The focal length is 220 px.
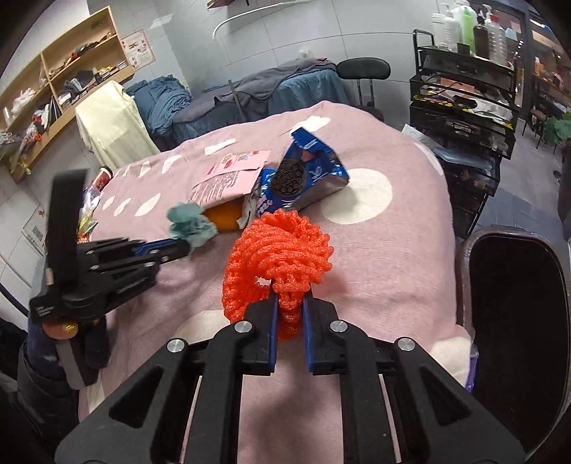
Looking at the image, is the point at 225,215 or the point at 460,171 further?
the point at 460,171

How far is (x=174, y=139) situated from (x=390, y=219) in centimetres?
200.7

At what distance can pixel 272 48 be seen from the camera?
3.907ft

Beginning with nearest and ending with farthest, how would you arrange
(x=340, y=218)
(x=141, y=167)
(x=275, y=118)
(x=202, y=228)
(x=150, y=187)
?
(x=340, y=218) < (x=202, y=228) < (x=275, y=118) < (x=150, y=187) < (x=141, y=167)

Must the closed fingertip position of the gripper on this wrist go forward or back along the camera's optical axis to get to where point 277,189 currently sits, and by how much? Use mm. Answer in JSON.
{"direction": "forward", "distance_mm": 58}

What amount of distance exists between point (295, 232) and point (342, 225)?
6.9cm

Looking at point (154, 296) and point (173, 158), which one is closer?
point (154, 296)

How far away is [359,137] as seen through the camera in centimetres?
24.8

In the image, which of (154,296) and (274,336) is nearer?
(274,336)

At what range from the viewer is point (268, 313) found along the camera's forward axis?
3.36 inches

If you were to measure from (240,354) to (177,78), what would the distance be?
3207 mm

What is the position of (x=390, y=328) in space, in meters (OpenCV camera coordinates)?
(0.058, 0.056, 0.108)

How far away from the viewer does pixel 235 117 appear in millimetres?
930

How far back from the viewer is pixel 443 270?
0.142m

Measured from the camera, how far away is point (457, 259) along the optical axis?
0.597 ft

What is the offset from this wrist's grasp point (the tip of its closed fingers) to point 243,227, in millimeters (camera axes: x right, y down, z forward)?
(-51, -40, 105)

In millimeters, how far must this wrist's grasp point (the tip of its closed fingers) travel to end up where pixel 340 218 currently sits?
85

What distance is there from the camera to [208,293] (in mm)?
202

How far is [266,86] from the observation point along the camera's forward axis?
78.3 cm

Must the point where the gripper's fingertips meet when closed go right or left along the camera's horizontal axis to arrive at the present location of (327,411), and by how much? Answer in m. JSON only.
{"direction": "right", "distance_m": 0.019}

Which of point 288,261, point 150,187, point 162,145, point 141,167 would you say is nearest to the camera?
point 288,261

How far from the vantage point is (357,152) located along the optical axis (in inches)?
8.92

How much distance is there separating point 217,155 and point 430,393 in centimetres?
40.5

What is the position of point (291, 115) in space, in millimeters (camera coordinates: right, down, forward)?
(4, -207, 359)

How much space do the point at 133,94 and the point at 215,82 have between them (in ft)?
3.243

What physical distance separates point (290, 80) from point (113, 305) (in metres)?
0.993

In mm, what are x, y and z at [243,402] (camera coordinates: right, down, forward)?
(-27, 100, 97)
